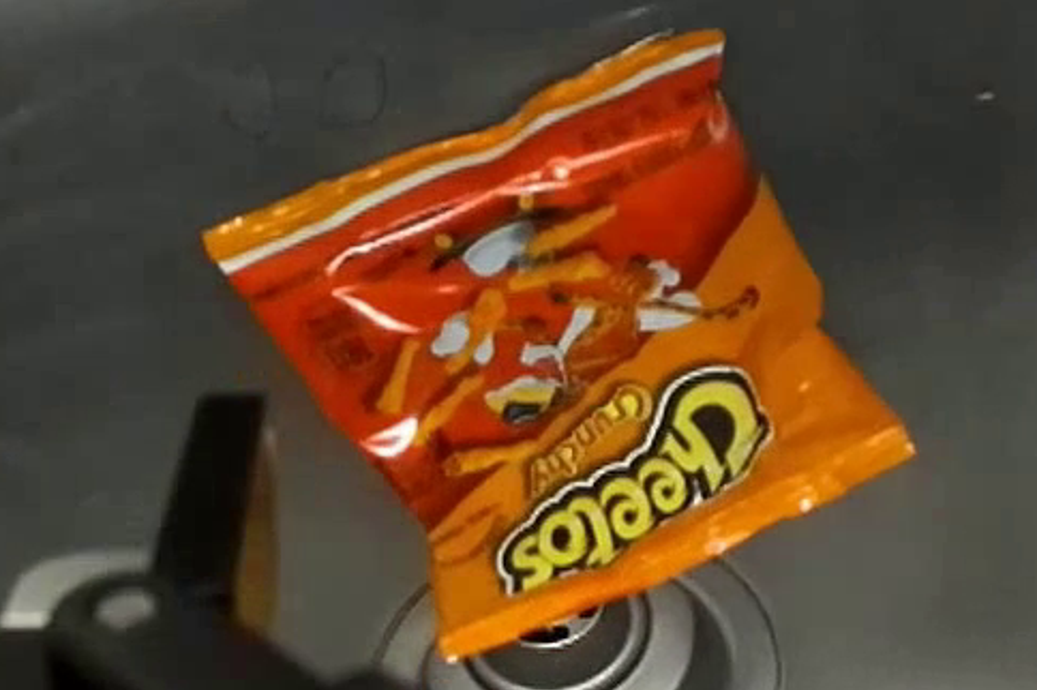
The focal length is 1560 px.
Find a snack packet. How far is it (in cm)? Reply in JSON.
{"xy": [530, 292], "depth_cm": 34.2}
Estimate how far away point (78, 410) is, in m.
0.38
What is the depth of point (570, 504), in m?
0.36
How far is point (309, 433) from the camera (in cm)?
38.8
